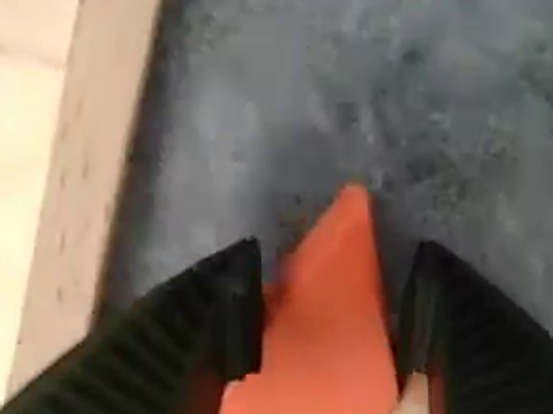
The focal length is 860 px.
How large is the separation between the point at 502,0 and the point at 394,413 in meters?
0.064

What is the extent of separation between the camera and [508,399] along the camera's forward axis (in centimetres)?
9.7

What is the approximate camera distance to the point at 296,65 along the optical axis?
0.121 m

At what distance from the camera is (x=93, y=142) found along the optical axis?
11.9cm

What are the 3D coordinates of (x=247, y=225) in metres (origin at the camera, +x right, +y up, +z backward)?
(-0.004, -0.003, -0.130)

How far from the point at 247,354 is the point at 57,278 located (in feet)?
0.101

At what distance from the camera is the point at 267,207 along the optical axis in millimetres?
129

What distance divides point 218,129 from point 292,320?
30 millimetres

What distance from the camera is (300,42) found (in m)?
0.119

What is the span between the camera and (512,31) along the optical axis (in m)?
0.119

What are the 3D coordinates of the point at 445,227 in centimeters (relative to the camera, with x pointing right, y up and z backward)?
(2.6, -0.3, -13.0)

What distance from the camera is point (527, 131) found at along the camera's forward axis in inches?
4.89

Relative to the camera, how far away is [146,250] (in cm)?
13.3

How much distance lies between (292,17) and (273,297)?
41 millimetres

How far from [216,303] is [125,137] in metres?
0.026

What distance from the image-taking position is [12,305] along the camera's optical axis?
0.133 m

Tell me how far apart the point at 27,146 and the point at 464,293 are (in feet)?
0.210

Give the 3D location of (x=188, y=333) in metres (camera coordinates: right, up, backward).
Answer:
(-0.011, -0.015, -0.107)
